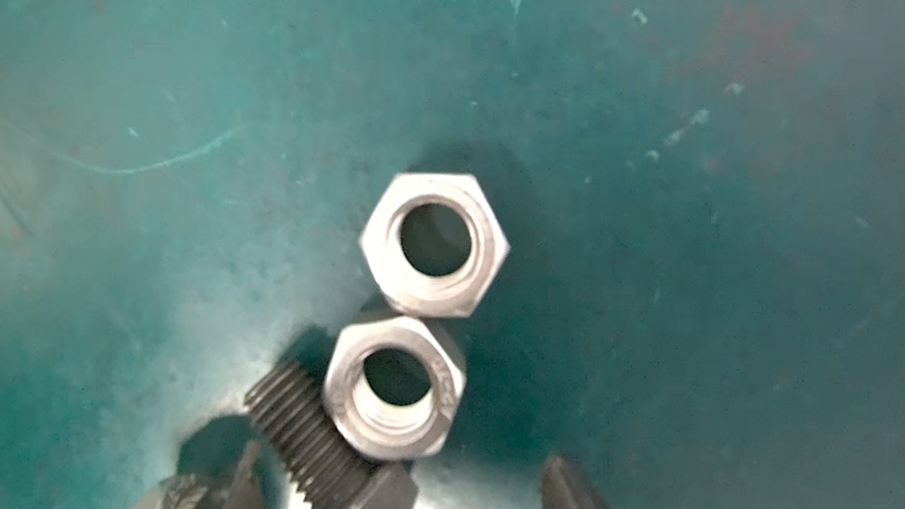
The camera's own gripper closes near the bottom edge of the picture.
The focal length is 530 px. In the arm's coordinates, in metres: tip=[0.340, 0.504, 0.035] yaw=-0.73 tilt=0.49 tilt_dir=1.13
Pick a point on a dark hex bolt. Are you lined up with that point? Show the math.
Dark hex bolt: pixel (312, 449)
Spot straight below the gripper: (383, 489)
Error right in the picture ≈ -0.013 m
Error up in the picture ≈ 0.006 m
Picture right, in the arm's axes = (cos(yaw), sin(yaw)) = (cos(-0.73), sin(-0.73)) = (0.745, -0.667)
Picture up, in the arm's axes = (-sin(yaw), cos(yaw)) = (0.667, 0.745)
Move = error right * picture right + error up * picture up = -0.013 * (0.745, -0.667) + 0.006 * (0.667, 0.745) = (-0.006, 0.013) m
New position = tip + move = (0.340, 0.504) + (-0.006, 0.013) = (0.334, 0.517) m
Length of the move = sqrt((-0.006)^2 + 0.013^2) = 0.014 m
Lined up (within 0.02 m)? 0.014 < 0.02, so yes
